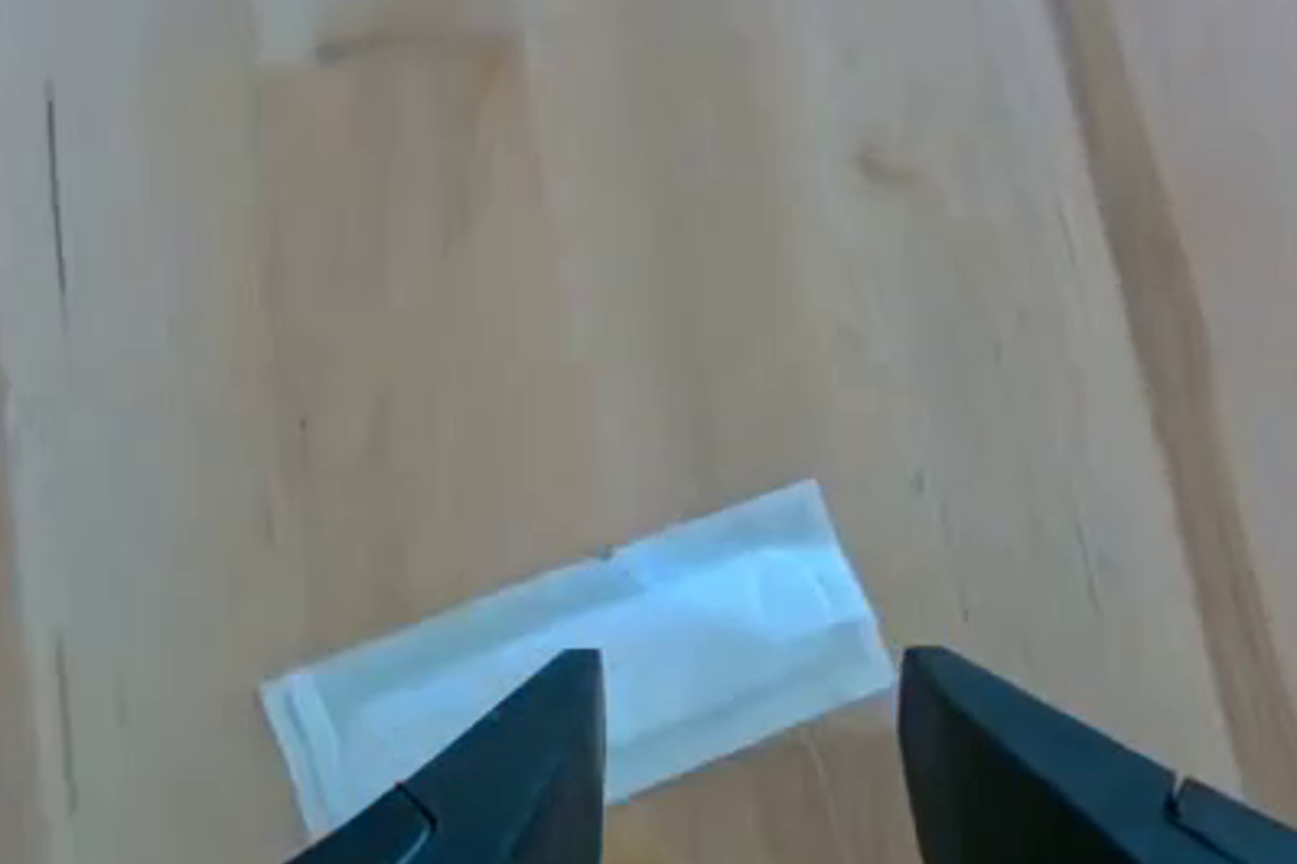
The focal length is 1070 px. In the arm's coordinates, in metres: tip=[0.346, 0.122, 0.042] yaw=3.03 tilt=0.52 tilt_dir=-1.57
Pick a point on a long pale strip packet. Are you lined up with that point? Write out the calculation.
Long pale strip packet: pixel (699, 630)
Where the gripper would land: (768, 703)
Gap right in the picture ≈ -0.010 m
Gap up in the picture ≈ 0.011 m
Picture right, in the arm's axes = (cos(yaw), sin(yaw)) = (cos(3.03), sin(3.03)) = (-0.994, 0.111)
Picture up, in the arm's axes = (-sin(yaw), cos(yaw)) = (-0.111, -0.994)
Move = gap right * picture right + gap up * picture up = -0.010 * (-0.994, 0.111) + 0.011 * (-0.111, -0.994) = (0.009, -0.012) m
Target = tip + move = (0.346, 0.122) + (0.009, -0.012) = (0.355, 0.110) m
Distance to move = sqrt(0.009^2 + (-0.012)^2) = 0.015 m
Lined up (within 0.02 m)? 0.015 < 0.02, so yes
